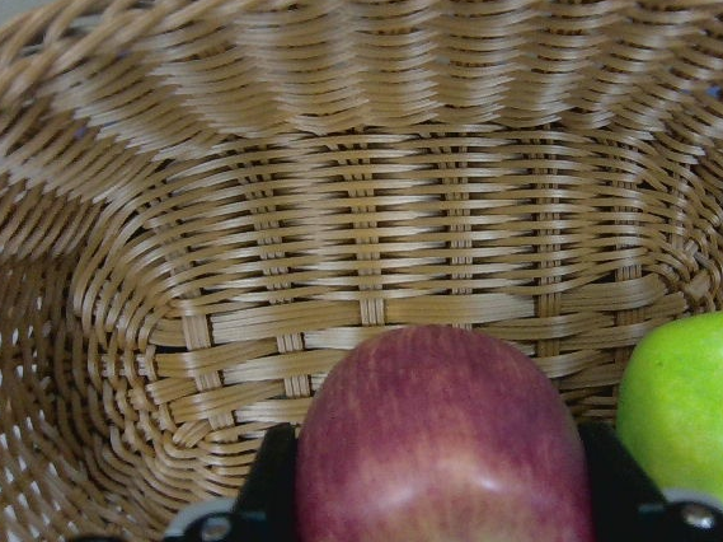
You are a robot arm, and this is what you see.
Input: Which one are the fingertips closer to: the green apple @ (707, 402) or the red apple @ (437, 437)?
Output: red apple
